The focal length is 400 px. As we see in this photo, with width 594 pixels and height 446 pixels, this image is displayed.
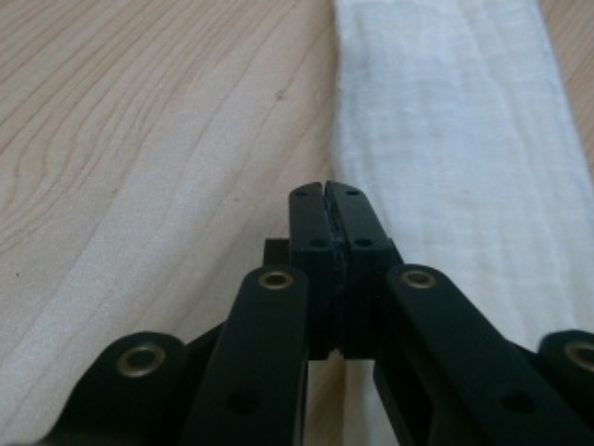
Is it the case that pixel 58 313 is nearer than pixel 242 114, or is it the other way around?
pixel 58 313

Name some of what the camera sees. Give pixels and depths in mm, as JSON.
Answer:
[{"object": "worktop", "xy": [90, 168], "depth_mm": 124}, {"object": "folded white cloth", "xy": [461, 157], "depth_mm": 111}]

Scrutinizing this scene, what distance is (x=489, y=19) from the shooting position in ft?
0.503

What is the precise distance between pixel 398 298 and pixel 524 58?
0.126 meters

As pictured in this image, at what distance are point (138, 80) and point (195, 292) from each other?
7.6cm

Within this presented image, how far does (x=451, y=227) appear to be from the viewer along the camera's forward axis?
10.3 cm

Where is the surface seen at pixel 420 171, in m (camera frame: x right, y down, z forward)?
(0.033, -0.014, 0.107)

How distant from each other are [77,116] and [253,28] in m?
0.069

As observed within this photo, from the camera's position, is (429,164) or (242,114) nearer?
(429,164)

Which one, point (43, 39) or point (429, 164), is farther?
point (43, 39)

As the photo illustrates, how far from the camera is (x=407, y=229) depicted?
10.2cm

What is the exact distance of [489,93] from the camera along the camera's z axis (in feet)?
0.418

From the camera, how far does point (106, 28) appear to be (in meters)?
0.142

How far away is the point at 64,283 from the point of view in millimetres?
112

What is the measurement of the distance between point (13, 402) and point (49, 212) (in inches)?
2.03

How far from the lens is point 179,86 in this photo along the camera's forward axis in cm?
13.6

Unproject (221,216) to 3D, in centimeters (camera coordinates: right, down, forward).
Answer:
(-2.3, -0.2, 12.2)

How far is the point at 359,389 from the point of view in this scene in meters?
0.099
